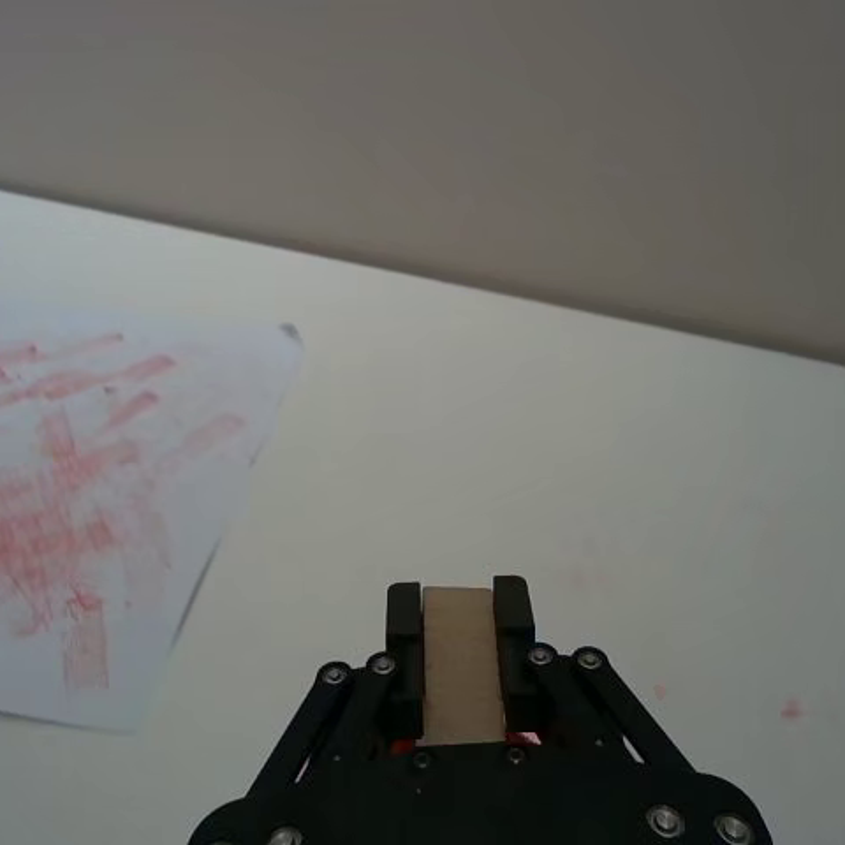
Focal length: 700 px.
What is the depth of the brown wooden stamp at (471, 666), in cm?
15.1
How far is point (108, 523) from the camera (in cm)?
26.4
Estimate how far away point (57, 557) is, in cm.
25.1
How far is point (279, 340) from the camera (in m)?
0.357
